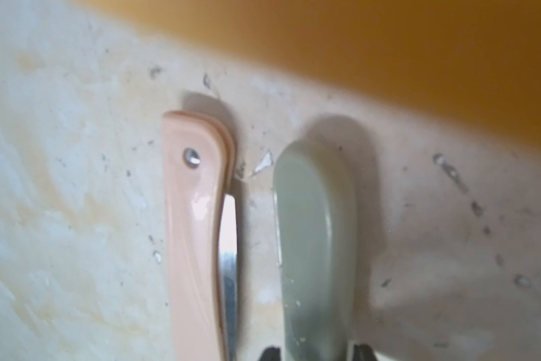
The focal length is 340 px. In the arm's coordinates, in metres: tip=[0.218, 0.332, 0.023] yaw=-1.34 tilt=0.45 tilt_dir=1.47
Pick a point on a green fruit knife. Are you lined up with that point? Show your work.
Green fruit knife: pixel (315, 246)
Where the gripper would land: (322, 346)
Gap right in the image: about -0.002 m
Gap up in the image: about 0.029 m
Image right, in the arm's axes = (cos(yaw), sin(yaw)) = (cos(-1.34), sin(-1.34)) = (0.229, -0.973)
Image up, in the arm's axes = (-sin(yaw), cos(yaw)) = (0.973, 0.229)
Move = gap right * image right + gap up * image up = -0.002 * (0.229, -0.973) + 0.029 * (0.973, 0.229) = (0.028, 0.009) m
New position = tip + move = (0.218, 0.332) + (0.028, 0.009) = (0.246, 0.341) m
Distance to move = sqrt(0.028^2 + 0.009^2) = 0.029 m
Lined up (within 0.02 m)? 0.029 >= 0.02, so no
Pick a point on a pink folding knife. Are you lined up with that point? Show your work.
Pink folding knife: pixel (197, 256)
Where the gripper would land: (322, 346)
Gap right in the image: about -0.040 m
Gap up in the image: about 0.016 m
Image right, in the arm's axes = (cos(yaw), sin(yaw)) = (cos(-1.34), sin(-1.34)) = (0.229, -0.973)
Image up, in the arm's axes = (-sin(yaw), cos(yaw)) = (0.973, 0.229)
Move = gap right * image right + gap up * image up = -0.040 * (0.229, -0.973) + 0.016 * (0.973, 0.229) = (0.006, 0.043) m
New position = tip + move = (0.218, 0.332) + (0.006, 0.043) = (0.224, 0.375) m
Distance to move = sqrt(0.006^2 + 0.043^2) = 0.043 m
Lined up (within 0.02 m)? 0.043 >= 0.02, so no
